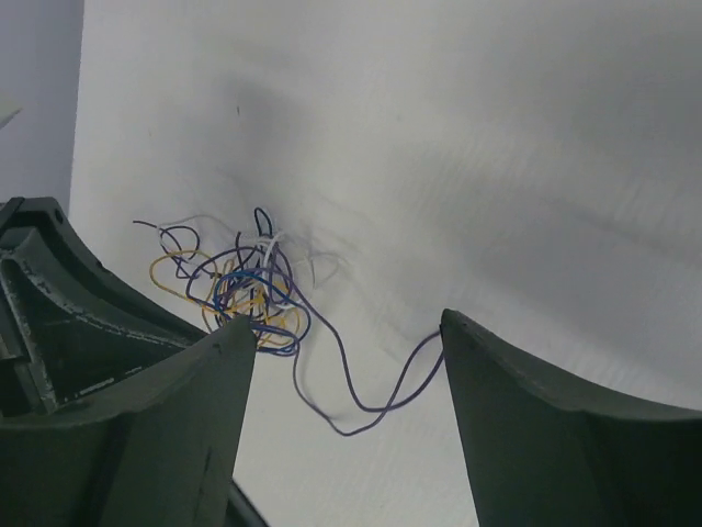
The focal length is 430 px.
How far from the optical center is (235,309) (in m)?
0.307

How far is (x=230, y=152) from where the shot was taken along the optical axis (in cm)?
30.7

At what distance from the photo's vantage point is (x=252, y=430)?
322mm

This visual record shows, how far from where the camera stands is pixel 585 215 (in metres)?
0.168

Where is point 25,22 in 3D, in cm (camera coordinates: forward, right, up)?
(47.2, -36.2, 27.4)

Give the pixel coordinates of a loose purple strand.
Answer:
[362,410]

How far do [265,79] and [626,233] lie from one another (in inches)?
8.92

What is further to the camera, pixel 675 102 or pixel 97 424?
pixel 675 102

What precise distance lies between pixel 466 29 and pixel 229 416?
0.186 meters

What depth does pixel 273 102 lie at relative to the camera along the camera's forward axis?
0.901ft

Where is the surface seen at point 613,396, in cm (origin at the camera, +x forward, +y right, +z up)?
(7.6, 4.7, -2.3)

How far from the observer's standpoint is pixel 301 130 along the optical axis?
26.1cm

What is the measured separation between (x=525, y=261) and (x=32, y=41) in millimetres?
588

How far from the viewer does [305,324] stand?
27.4 cm

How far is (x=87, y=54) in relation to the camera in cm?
45.2

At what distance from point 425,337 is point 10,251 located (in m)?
0.180

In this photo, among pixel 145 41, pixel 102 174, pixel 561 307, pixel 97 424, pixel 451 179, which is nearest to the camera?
pixel 97 424

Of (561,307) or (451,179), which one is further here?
(451,179)
